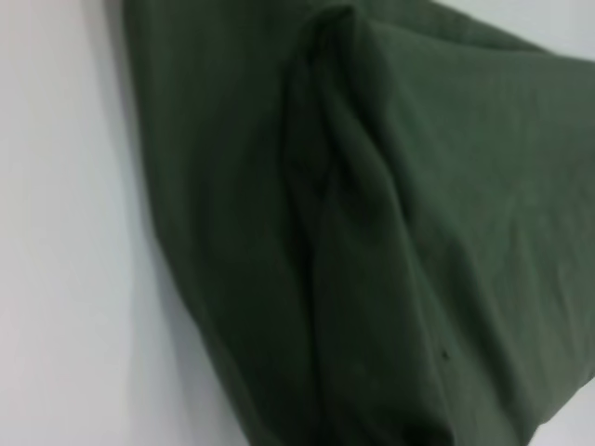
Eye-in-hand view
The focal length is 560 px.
Input: Okay, pixel (531, 38) versus pixel (292, 80): which one's closer to the camera?
Output: Pixel (292, 80).
Input: For this image, determine the depth of pixel (519, 18).
Output: Approximately 38.7 centimetres.
Input: Give me the direct distance from pixel (531, 38) to pixel (292, 80).
Output: Approximately 23.5 centimetres.
Input: Say how far pixel (294, 158) is from pixel (587, 69).
Output: Approximately 31.6 centimetres.
Input: how far away is pixel (577, 57) from the camera in this shot
Output: Approximately 44.4 centimetres.
Input: What distance separates pixel (294, 158) from the camera?
Output: Approximately 23.8 centimetres.
